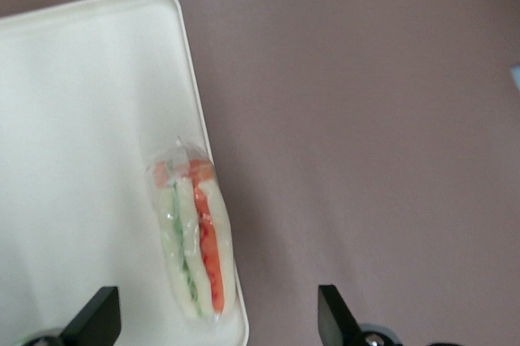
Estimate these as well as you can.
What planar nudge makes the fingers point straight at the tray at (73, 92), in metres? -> 0.166 m to the left and 0.108 m up
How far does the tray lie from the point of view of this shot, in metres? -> 0.352 m
